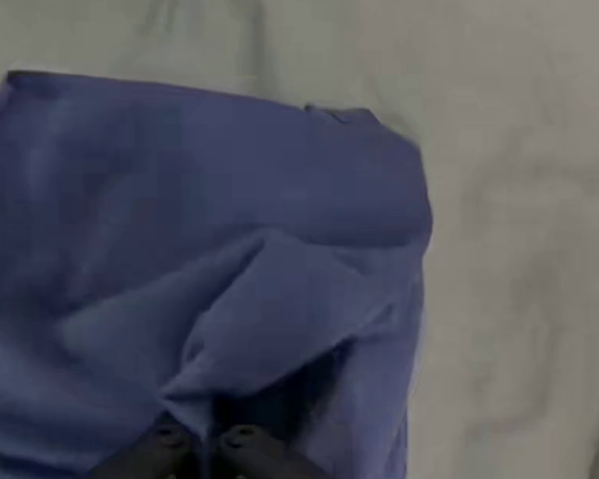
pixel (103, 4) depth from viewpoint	209 mm
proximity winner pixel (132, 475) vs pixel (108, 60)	pixel (132, 475)
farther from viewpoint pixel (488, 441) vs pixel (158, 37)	pixel (158, 37)
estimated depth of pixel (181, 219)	165 mm
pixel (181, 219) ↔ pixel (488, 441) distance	143 mm
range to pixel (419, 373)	153 mm
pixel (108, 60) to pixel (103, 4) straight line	50 mm
